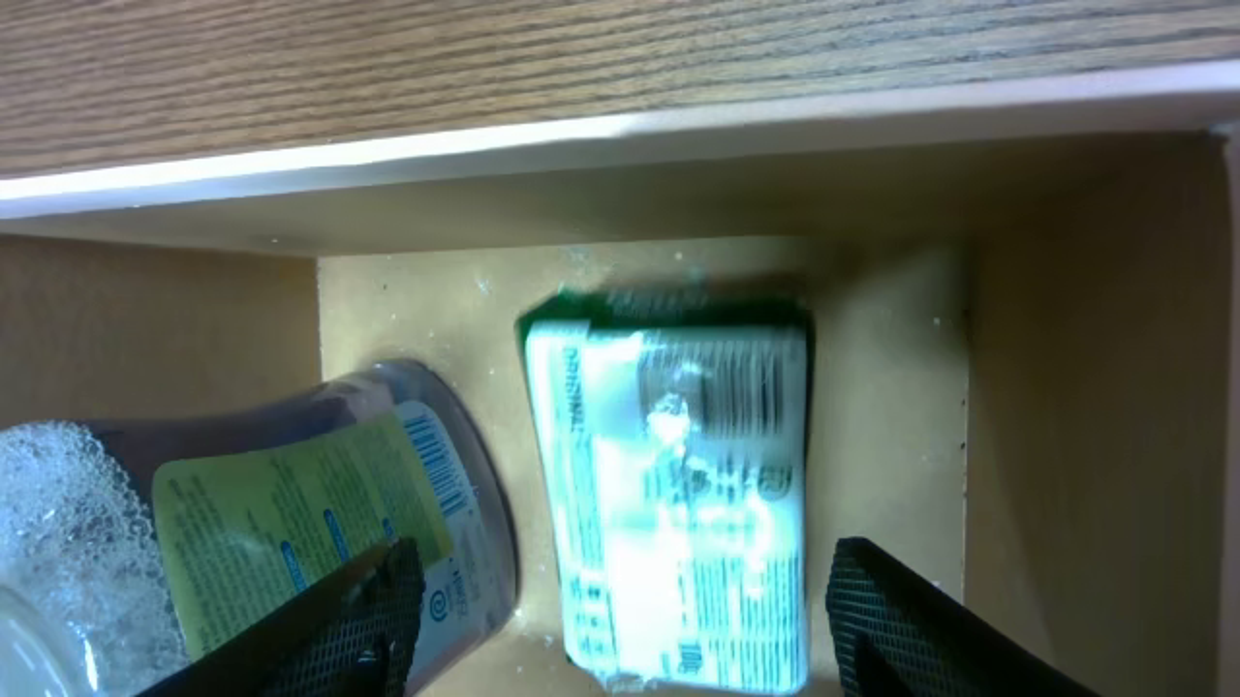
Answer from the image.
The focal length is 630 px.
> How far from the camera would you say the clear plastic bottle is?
3.9 inches.
